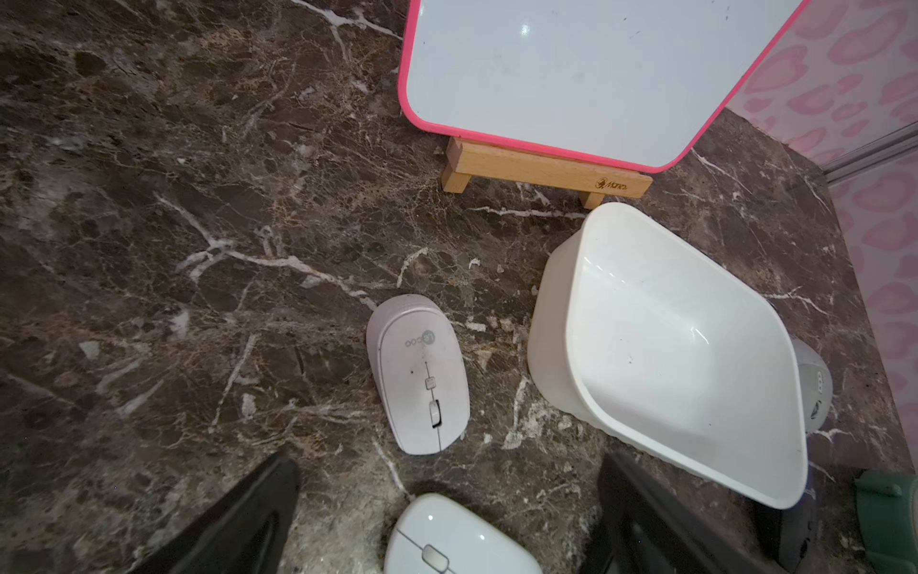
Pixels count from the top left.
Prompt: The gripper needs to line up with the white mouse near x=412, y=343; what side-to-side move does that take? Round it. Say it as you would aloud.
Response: two centimetres left

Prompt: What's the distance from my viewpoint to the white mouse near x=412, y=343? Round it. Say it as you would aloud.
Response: twenty centimetres

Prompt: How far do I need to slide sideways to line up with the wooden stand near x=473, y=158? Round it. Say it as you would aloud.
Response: two centimetres right

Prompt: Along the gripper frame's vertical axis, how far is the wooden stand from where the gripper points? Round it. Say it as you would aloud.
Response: six centimetres up

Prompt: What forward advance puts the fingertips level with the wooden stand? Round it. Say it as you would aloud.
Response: eighteen centimetres

